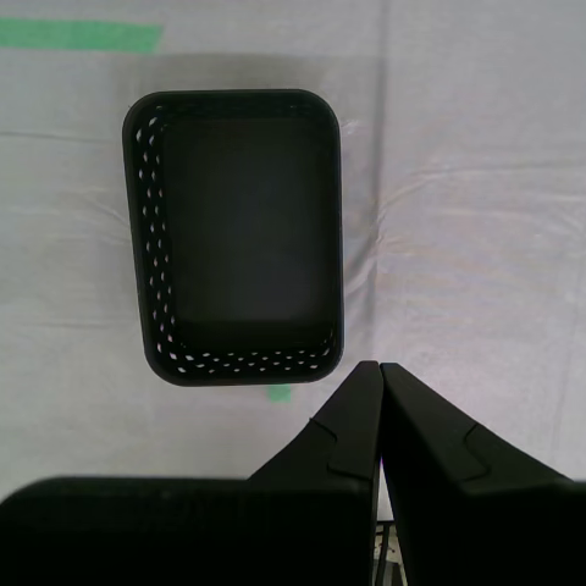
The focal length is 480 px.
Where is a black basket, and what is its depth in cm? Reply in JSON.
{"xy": [233, 171], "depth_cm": 35.5}
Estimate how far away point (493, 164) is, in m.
0.365
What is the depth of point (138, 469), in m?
0.411
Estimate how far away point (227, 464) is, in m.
0.414
